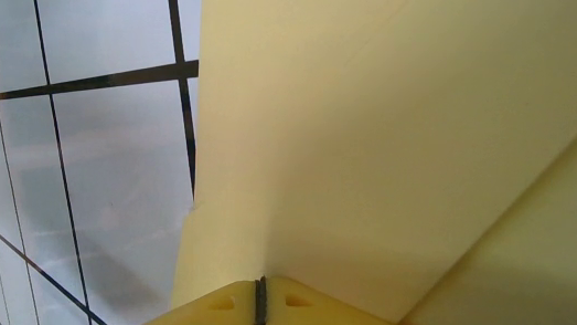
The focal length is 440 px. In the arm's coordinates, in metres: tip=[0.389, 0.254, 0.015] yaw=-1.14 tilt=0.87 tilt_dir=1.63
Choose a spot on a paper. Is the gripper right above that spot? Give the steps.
Paper: pixel (363, 161)
Going straight down, the gripper lands at: (274, 298)
Gap right in the image ≈ 0.023 m
Gap up in the image ≈ 0.035 m
Image right, in the arm's axes = (cos(yaw), sin(yaw)) = (cos(-1.14), sin(-1.14)) = (0.418, -0.909)
Image up, in the arm's axes = (-sin(yaw), cos(yaw)) = (0.909, 0.418)
Move = gap right × image right + gap up × image up = 0.023 × (0.418, -0.909) + 0.035 × (0.909, 0.418) = (0.041, -0.006) m
Goal = tip + move = (0.389, 0.254) + (0.041, -0.006) = (0.430, 0.248) m
Length of the move = √(0.041² + (-0.006)²) = 0.041 m
Lined up (within 0.02 m)? 0.041 ≥ 0.02, so no
